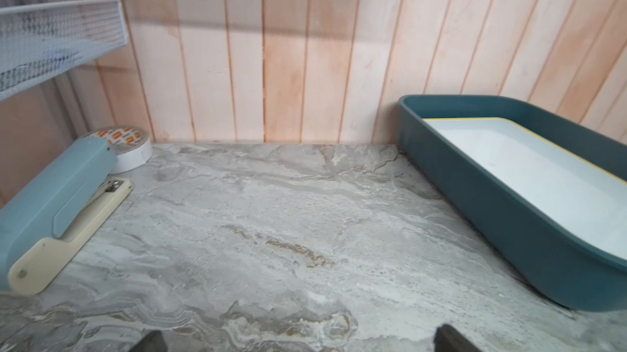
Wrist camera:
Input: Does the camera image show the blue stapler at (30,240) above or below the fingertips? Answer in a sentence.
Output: In the camera image, the blue stapler at (30,240) is above the fingertips.
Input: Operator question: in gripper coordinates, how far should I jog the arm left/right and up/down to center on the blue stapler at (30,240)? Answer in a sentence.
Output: The sideways and vertical offset from the gripper's axis to the blue stapler at (30,240) is 212 mm to the left and 45 mm down.
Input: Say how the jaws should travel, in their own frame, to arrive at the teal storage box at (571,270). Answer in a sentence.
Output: It's 213 mm to the right, 65 mm down and 100 mm forward.
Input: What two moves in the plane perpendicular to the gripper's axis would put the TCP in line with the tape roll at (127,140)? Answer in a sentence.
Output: Aligning the claw with the tape roll at (127,140) in the tool frame takes 241 mm to the left and 33 mm down.
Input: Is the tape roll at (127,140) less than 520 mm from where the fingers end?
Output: Yes.
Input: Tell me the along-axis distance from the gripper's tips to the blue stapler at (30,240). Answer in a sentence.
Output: It's 110 mm.
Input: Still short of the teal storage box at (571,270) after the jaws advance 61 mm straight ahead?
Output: Yes.
